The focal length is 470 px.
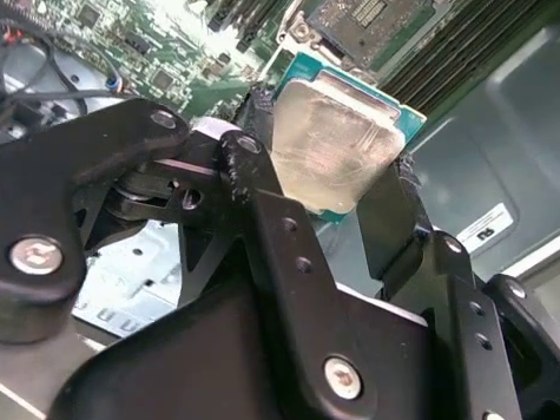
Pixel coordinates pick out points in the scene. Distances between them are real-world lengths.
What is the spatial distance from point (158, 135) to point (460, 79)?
256 millimetres

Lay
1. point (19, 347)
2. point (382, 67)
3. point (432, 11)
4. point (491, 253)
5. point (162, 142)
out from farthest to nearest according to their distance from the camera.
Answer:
point (382, 67)
point (432, 11)
point (491, 253)
point (162, 142)
point (19, 347)

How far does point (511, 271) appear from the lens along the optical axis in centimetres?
20.2

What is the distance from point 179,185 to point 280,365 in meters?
0.053

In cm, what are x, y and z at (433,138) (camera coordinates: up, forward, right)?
(4.9, 31.8, 10.6)

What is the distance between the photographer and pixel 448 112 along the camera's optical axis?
31.5 cm

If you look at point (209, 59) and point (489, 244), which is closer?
point (489, 244)

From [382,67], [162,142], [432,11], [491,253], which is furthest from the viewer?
[382,67]

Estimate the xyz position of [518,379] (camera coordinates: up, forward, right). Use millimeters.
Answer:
(-36, 101, 51)

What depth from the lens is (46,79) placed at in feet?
1.013

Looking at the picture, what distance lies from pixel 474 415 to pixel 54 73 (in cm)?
32.1

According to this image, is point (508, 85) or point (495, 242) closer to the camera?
point (495, 242)

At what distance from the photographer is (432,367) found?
84 millimetres

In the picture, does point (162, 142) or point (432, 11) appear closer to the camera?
point (162, 142)

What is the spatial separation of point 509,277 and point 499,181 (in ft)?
0.492

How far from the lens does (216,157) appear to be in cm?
11.2

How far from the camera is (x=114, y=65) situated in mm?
305

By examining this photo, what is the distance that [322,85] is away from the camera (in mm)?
134

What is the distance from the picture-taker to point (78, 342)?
0.213 ft

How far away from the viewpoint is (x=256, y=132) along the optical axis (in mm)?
128

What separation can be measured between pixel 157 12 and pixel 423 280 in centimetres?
24.7

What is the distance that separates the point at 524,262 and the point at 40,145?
191 mm

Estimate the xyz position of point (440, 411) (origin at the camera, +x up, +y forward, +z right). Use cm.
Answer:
(-3.1, 7.4, 2.5)
